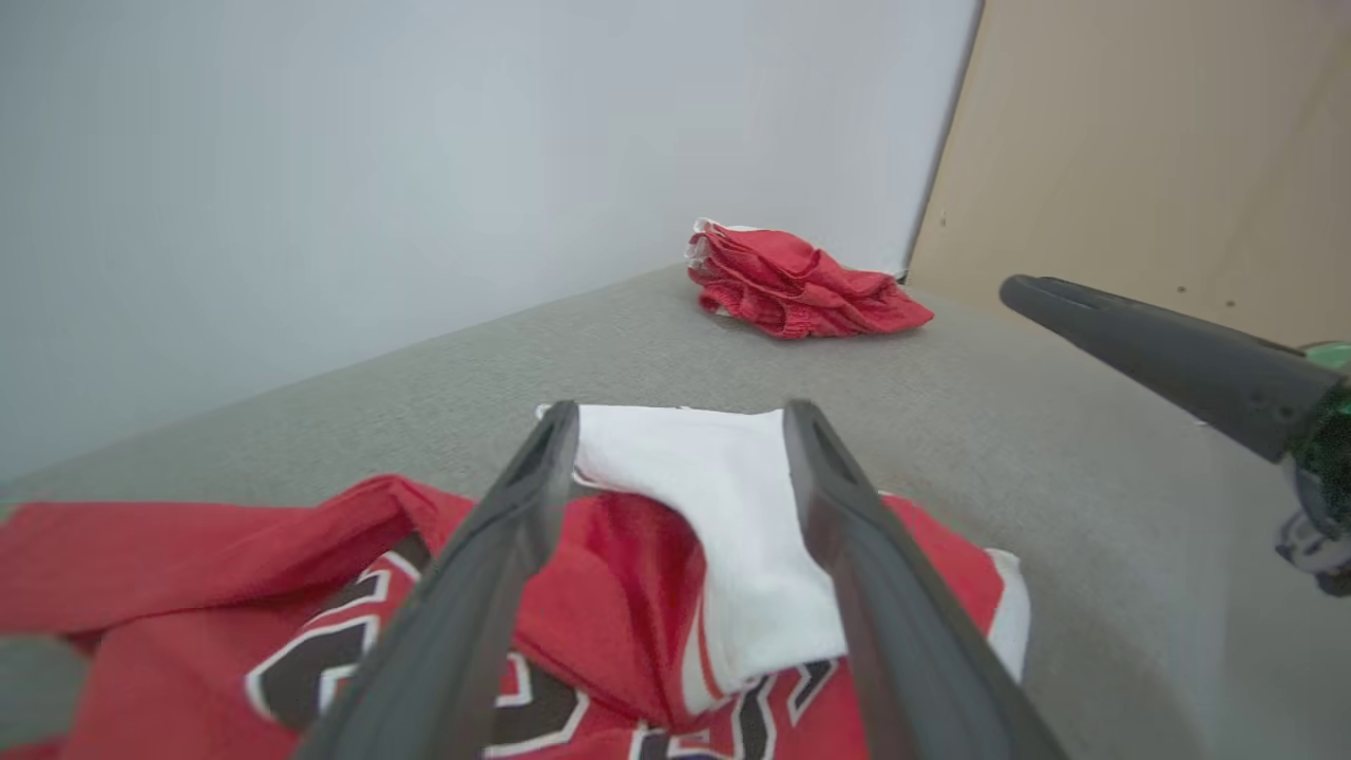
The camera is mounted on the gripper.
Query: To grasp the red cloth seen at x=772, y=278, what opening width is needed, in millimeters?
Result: 67 millimeters
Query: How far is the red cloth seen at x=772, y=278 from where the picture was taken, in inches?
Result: 14.6 inches
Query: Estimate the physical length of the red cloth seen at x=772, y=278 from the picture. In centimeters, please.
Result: 16.6 centimeters
